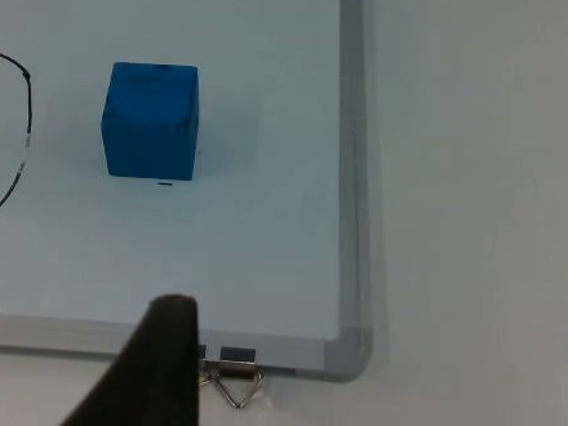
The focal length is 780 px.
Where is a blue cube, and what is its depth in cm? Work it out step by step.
Location: (152, 120)
Opposite edges: (147, 178), (153, 63)
Size in pixels = √((153 − 147)² + (178 − 63)²) = 115 px
Real size ≈ 6.8 cm
Distance from the camera = focal length × real size ÷ size in pixels = 780 × 6.8 ÷ 115 = 46.1 cm
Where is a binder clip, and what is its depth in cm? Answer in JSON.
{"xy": [234, 375], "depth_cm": 39.3}
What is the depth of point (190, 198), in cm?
45.8
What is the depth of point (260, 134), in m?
0.487
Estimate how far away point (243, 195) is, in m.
0.458
